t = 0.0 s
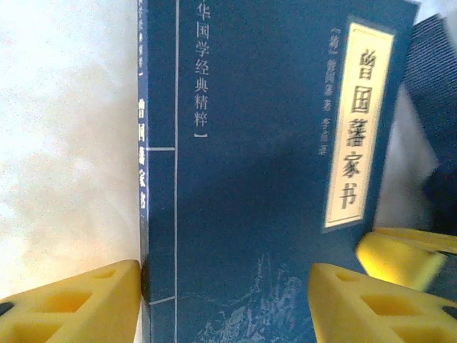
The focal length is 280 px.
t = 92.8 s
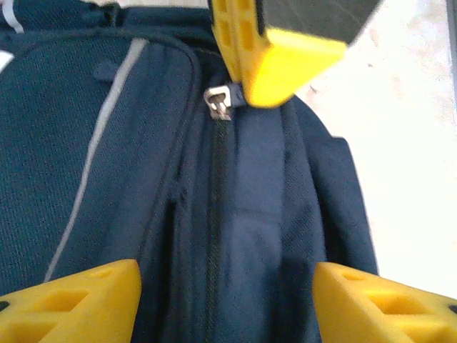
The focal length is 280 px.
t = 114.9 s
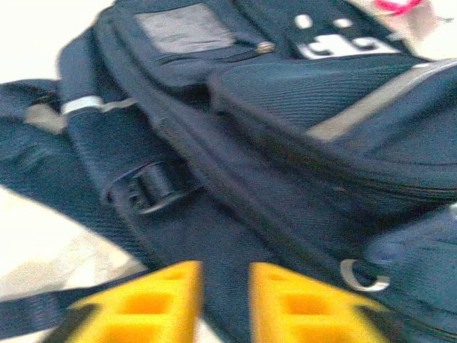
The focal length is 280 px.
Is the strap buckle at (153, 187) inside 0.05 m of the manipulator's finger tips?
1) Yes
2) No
2)
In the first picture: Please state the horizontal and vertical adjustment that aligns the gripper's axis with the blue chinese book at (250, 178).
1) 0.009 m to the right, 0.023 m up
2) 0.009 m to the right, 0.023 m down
1)
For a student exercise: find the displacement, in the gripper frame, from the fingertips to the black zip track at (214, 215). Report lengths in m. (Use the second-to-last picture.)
0.005 m to the left, 0.009 m up, 0.023 m forward
